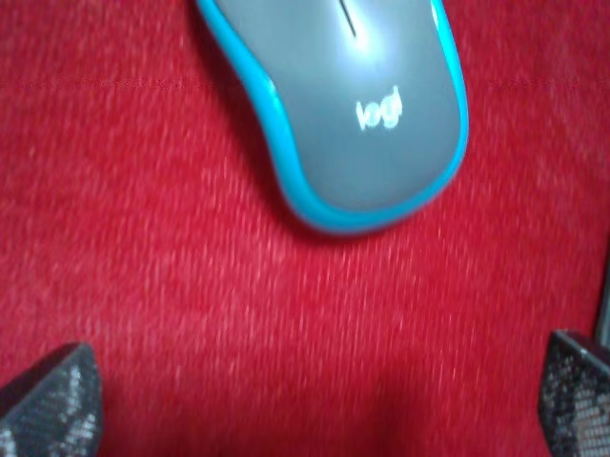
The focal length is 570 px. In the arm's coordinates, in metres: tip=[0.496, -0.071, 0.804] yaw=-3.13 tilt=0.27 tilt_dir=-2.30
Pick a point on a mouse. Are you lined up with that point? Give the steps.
Mouse: pixel (355, 86)
Going straight down, the gripper lands at: (280, 291)
Error right in the picture ≈ 0.013 m
Error up in the picture ≈ 0.060 m
Picture right, in the arm's axes = (cos(yaw), sin(yaw)) = (cos(-3.13), sin(-3.13)) = (-1.000, -0.012)
Picture up, in the arm's axes = (-sin(yaw), cos(yaw)) = (0.012, -1.000)
Move = error right × picture right + error up × picture up = 0.013 × (-1.000, -0.012) + 0.060 × (0.012, -1.000) = (-0.012, -0.060) m
Target = tip + move = (0.496, -0.071) + (-0.012, -0.060) = (0.484, -0.131) m
Distance to move = √((-0.012)² + (-0.060)²) = 0.061 m
Lined up (within 0.02 m)? 0.061 ≥ 0.02, so no
